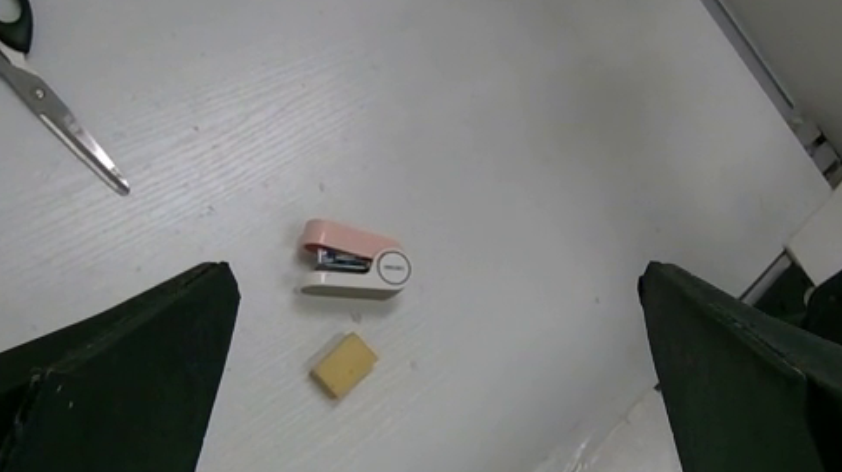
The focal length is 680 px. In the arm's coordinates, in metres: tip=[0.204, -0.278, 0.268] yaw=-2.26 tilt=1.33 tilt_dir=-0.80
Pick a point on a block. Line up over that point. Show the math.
Block: pixel (349, 361)
Spot straight below the gripper: (254, 411)
Offset right in the image: about 0.048 m
Offset up in the image: about 0.029 m
Image right, in the arm's axes = (cos(yaw), sin(yaw)) = (cos(-2.26), sin(-2.26)) = (-0.636, -0.772)
Image up, in the arm's axes = (-sin(yaw), cos(yaw)) = (0.772, -0.636)
Move = offset right * image right + offset up * image up = 0.048 * (-0.636, -0.772) + 0.029 * (0.772, -0.636) = (-0.008, -0.056) m
New position = tip + move = (0.204, -0.278) + (-0.008, -0.056) = (0.196, -0.334) m
Length of the move = sqrt((-0.008)^2 + (-0.056)^2) = 0.057 m
Lined up before the move (within 0.02 m)? 0.057 >= 0.02, so no
